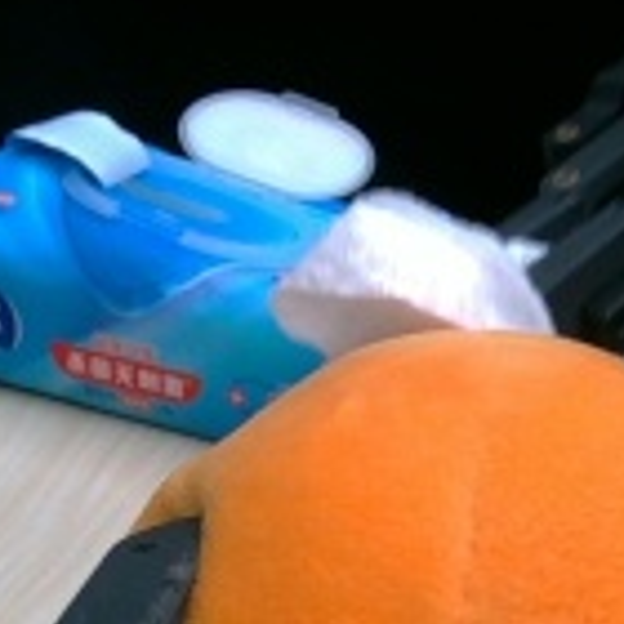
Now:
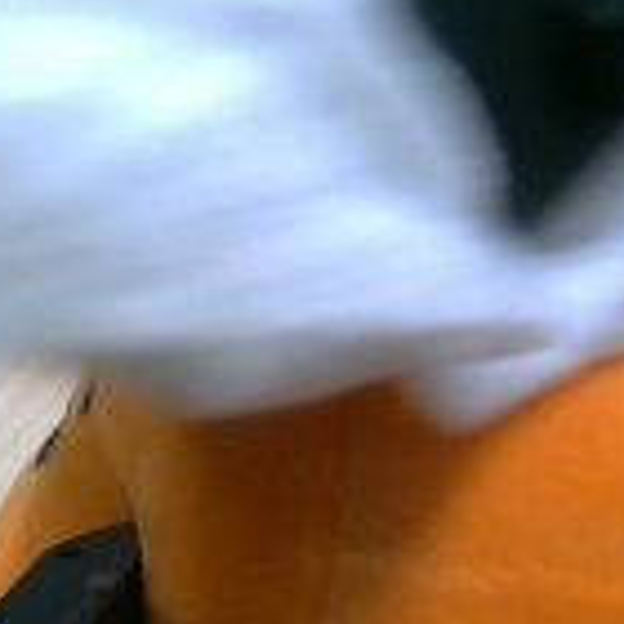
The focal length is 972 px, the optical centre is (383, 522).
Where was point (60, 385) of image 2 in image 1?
[155, 472]
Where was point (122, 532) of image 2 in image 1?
on the gripper
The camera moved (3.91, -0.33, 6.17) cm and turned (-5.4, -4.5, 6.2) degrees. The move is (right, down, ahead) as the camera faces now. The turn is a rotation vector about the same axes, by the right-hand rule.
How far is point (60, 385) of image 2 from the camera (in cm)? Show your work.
Same point in image 1: (155, 472)
Lens distortion: small
Without the rotation = (155, 472) rotated by (5.4, 4.5, -6.2) degrees = (224, 402)
Disparity in x = 224 - 60 = 164 px
Pixels from centre = 224 - 383 = -159 px
Depth = (focal length * move right - pixels from centre * move ahead) / disparity = (972 * 3.91 - (-159) * 6.17) / 164 = (3800.52 - (-981.03)) / 164 = 4781.55 / 164 = 29.2 cm
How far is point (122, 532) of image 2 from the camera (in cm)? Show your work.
Same point in image 1: it moves with the camera, so can't triangulate
Depth by eye: about 8.7 cm
